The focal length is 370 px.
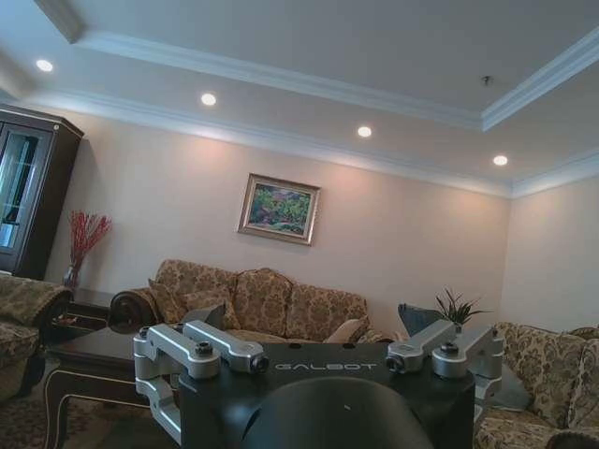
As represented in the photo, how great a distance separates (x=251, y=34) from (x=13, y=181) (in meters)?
2.576

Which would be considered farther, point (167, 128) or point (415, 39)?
point (167, 128)

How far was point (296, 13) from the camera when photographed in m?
2.305

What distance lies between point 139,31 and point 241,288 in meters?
2.314

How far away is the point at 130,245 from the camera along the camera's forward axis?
12.198 ft

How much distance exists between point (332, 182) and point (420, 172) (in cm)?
101.0

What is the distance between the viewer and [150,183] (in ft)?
12.513

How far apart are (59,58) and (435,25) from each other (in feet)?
10.217

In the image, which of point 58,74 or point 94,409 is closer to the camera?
point 94,409

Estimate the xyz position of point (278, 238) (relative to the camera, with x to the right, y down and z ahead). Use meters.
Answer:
(-0.170, 0.114, 3.860)

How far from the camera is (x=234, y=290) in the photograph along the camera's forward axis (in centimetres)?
348.7

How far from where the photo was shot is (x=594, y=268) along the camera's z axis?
2955mm

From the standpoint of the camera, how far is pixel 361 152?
405.8cm

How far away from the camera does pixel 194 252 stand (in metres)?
3.768

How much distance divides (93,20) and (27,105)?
1.668 metres

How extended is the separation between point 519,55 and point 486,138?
3.412 feet

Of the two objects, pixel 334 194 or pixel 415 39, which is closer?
pixel 415 39

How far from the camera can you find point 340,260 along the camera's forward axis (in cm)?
389.3

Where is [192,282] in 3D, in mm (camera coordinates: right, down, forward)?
(-955, 513, 3423)

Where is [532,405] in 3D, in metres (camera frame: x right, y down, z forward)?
(1.437, 1.081, 2.192)

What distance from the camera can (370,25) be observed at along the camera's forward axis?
2290 mm

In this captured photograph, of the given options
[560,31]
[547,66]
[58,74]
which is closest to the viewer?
[560,31]

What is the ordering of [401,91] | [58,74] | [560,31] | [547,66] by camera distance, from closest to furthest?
[560,31]
[547,66]
[401,91]
[58,74]
